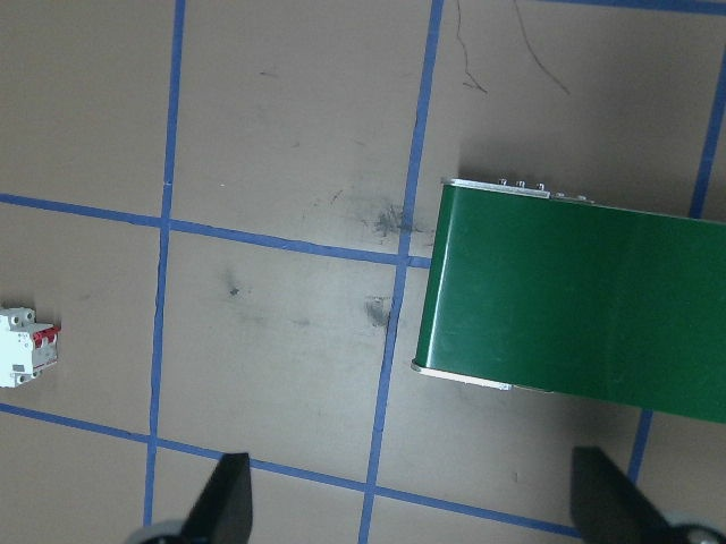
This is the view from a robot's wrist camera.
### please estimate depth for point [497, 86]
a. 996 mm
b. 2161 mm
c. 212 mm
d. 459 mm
d

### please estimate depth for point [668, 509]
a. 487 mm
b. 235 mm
a

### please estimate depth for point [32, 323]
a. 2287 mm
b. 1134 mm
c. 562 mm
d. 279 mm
c

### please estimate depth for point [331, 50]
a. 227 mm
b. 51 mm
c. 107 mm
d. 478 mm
d

